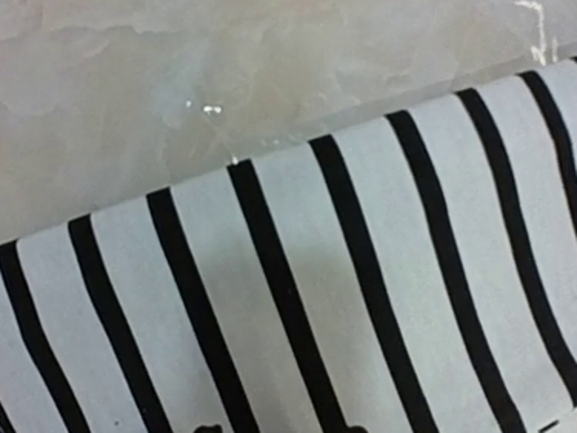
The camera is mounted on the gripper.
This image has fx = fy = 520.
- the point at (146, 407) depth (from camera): 11.1 cm
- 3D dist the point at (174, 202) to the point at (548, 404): 10.3 cm
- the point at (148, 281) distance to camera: 11.4 cm
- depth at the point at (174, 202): 11.7 cm
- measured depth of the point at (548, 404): 11.4 cm
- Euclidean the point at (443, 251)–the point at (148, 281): 6.8 cm
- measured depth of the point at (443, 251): 11.8 cm
